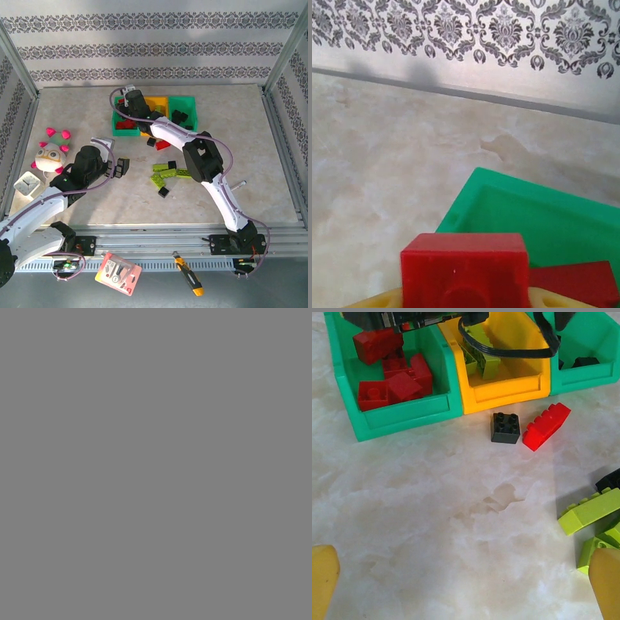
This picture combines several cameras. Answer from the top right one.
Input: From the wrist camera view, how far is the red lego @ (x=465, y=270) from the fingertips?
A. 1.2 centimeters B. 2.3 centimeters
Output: B.
